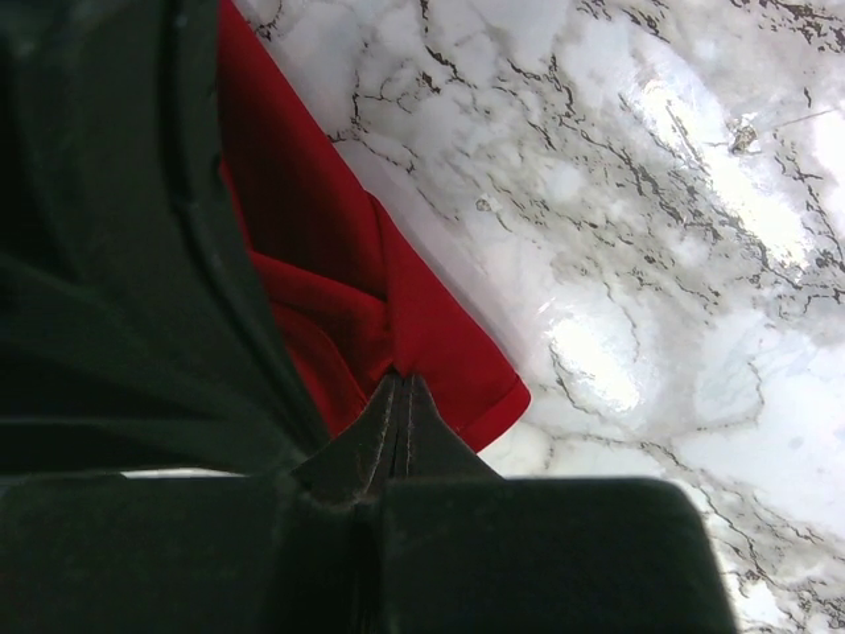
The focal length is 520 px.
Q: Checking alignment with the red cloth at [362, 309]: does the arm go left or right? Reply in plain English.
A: Left.
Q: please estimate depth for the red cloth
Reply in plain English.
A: 0.153 metres, roughly.
